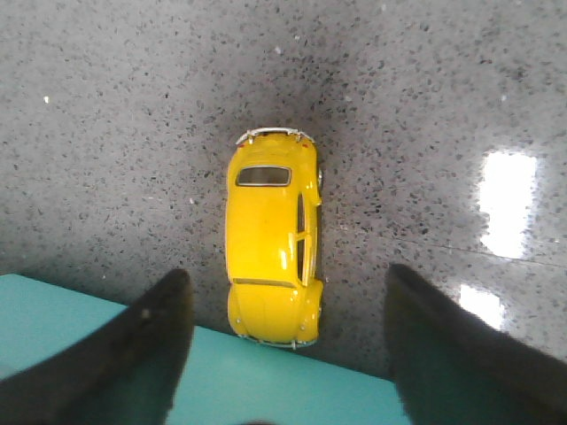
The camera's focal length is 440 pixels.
the yellow beetle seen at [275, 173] along-axis distance ahead of gripper:
9.6 centimeters
tool-frame planar TCP move to the yellow beetle:
0.3 centimeters left / 1.0 centimeters up
